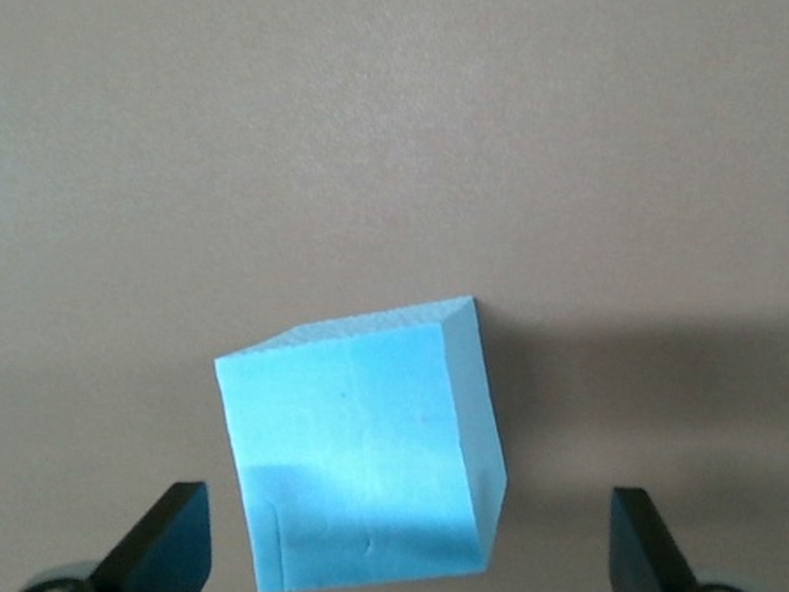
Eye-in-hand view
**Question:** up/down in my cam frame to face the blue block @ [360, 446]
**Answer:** Up.

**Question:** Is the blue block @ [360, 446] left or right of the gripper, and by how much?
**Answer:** 0.012 m to the left.

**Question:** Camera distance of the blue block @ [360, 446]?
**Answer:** Approx. 0.153 m.

